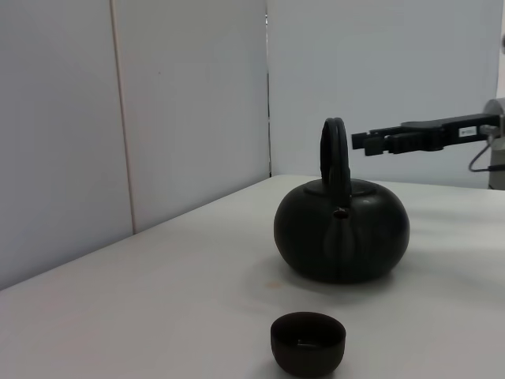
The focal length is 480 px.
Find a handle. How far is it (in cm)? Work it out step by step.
Position in the image: (335, 158)
Endpoints: (330, 118), (338, 206)
Size in the image = sqrt((338 - 330)^2 + (206 - 118)^2) = 88 px
Actual size ≈ 8.5 cm
Distance = focal length * actual size / size in the image = 480 * 8.5 / 88 = 46.4 cm
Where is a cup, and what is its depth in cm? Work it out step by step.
Position in the image: (308, 342)
Endpoints: (271, 345), (344, 345)
Size in the image = 344 - 271 = 73 px
Actual size ≈ 4.9 cm
Distance = focal length * actual size / size in the image = 480 * 4.9 / 73 = 32.2 cm
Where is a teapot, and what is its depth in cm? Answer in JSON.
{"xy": [341, 229], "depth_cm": 42.7}
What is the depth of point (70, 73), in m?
0.54
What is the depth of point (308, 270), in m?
0.46
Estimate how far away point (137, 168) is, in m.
0.65
